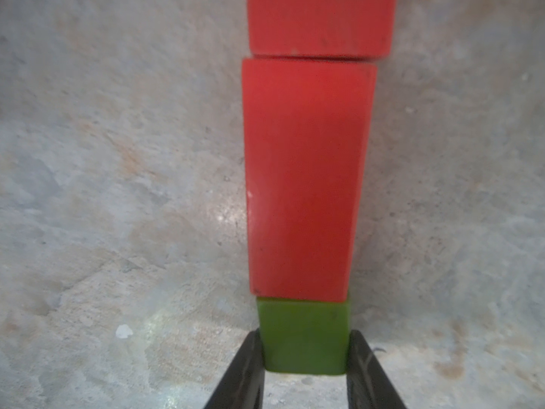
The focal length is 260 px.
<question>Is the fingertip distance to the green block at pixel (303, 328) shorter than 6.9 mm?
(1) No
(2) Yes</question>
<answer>(1) No</answer>
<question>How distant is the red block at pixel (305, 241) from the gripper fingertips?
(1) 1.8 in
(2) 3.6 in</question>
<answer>(1) 1.8 in</answer>
